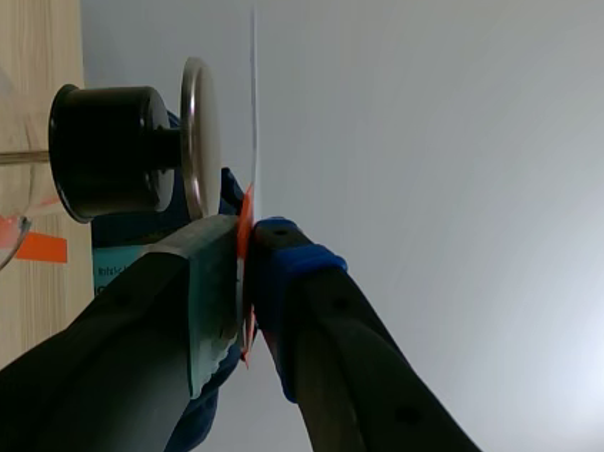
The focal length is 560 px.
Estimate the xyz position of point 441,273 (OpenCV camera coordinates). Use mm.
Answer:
(312, 105, 1249)

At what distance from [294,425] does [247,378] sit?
268mm

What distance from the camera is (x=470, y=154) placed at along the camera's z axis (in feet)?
3.460

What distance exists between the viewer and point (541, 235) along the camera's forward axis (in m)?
1.191

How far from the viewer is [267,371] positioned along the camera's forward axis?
1445 millimetres

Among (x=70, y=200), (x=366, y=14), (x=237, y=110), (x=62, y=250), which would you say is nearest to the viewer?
(x=70, y=200)

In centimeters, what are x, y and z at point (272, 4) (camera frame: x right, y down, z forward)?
(-4.7, -34.6, 86.9)

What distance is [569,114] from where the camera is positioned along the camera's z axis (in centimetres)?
101.0

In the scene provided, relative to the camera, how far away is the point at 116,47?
893 millimetres

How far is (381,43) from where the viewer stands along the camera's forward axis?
91.5 centimetres

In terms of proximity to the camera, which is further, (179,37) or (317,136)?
(317,136)

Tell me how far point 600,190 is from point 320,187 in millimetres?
568

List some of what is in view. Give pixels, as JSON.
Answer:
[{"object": "paddle", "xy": [254, 100]}]

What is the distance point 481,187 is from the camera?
1.105 m

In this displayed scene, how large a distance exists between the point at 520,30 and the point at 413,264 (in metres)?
0.529

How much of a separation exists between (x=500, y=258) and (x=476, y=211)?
155mm

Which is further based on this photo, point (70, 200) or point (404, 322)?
point (404, 322)

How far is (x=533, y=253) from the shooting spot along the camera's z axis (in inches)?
48.08
